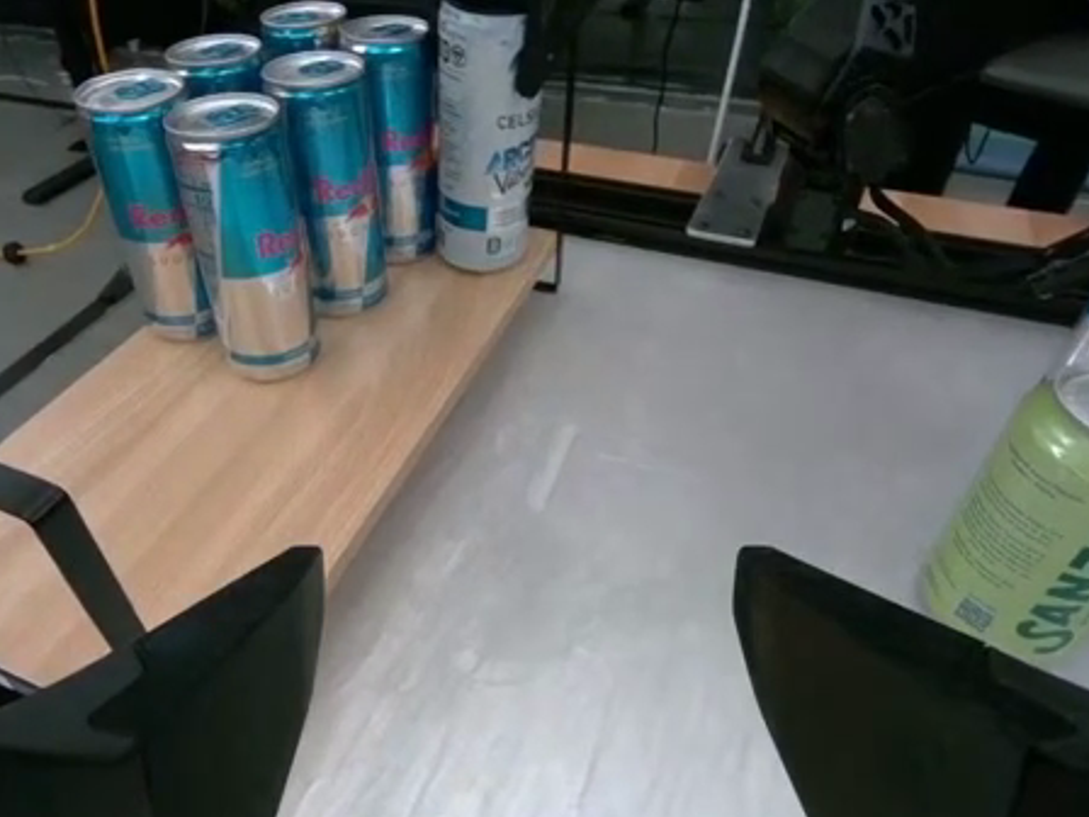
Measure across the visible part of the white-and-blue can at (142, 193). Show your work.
True size ~ 13.2 cm
Edges: (126, 72), (161, 334)
Size in the image = sqrt((161 - 126)**2 + (334 - 72)**2) = 264 px
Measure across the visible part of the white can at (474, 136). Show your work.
True size ~ 5.3 cm
Edges: (441, 136), (535, 136)
Size in the image = 535 - 441 = 94 px
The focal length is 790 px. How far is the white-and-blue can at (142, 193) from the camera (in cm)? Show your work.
Distance = focal length * true size / size in the image = 790 * 13.2 / 264 = 39.5 cm
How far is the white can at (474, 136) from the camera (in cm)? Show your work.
Distance = focal length * true size / size in the image = 790 * 5.3 / 94 = 44.5 cm
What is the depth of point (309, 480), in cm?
35.6
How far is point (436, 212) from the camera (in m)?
0.490
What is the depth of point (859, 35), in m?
0.462
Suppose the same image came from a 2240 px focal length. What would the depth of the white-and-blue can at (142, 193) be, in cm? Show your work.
Distance = focal length * true size / size in the image = 2240 * 13.2 / 264 = 112.0 cm
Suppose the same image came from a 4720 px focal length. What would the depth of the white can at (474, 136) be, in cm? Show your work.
Distance = focal length * true size / size in the image = 4720 * 5.3 / 94 = 266.1 cm
